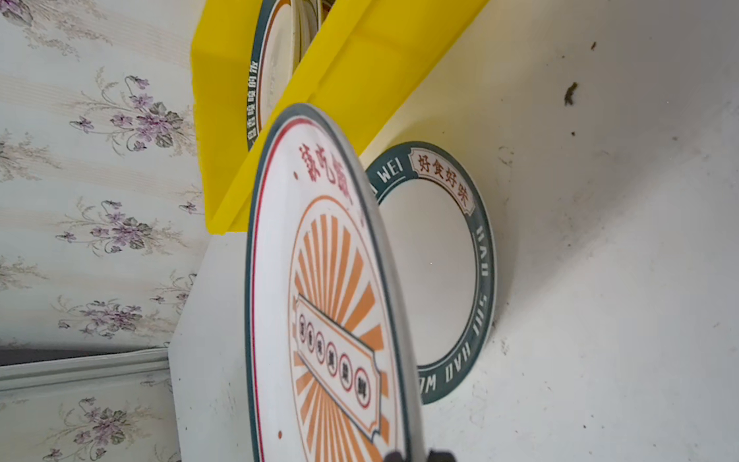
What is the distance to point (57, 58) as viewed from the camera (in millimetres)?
559

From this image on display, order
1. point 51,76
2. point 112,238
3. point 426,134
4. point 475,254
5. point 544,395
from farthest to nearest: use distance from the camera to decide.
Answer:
point 112,238, point 51,76, point 426,134, point 475,254, point 544,395

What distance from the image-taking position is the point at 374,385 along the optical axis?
125mm

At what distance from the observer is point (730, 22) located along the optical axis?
0.180 meters

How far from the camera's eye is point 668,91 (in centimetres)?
20.0

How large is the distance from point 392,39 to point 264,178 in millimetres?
155

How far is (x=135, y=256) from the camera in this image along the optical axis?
81.5 cm

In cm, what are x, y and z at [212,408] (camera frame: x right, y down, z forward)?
(-24.0, 26.0, 72.9)

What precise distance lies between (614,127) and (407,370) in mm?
195

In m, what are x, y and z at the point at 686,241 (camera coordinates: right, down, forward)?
(0.147, 0.005, 0.191)

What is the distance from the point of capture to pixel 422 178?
1.081 feet

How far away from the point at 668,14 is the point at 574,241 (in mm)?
115

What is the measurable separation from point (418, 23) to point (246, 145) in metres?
0.283

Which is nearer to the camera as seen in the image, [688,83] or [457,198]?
[688,83]

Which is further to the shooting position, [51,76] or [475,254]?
[51,76]

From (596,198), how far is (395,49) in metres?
0.165

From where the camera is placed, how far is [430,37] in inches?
12.10

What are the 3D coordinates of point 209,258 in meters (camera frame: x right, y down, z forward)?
(-0.263, 0.042, 0.778)

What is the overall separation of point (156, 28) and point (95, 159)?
216 mm

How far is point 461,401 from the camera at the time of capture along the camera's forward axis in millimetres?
302

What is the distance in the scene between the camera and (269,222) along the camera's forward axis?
20.0 centimetres

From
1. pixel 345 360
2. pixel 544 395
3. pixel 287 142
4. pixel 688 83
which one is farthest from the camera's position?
pixel 544 395

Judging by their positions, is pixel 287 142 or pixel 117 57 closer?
pixel 287 142
